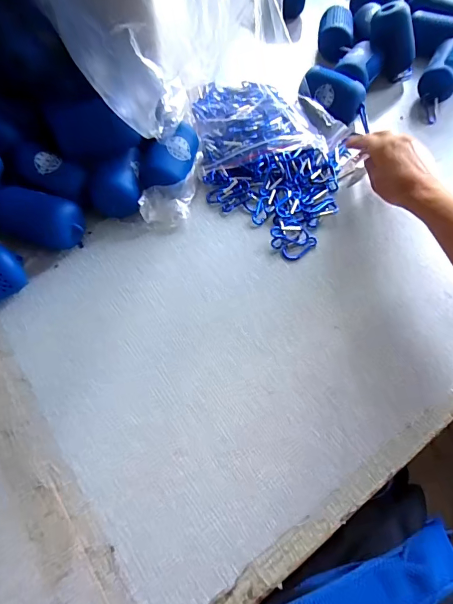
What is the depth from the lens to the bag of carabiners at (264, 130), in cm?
53.8
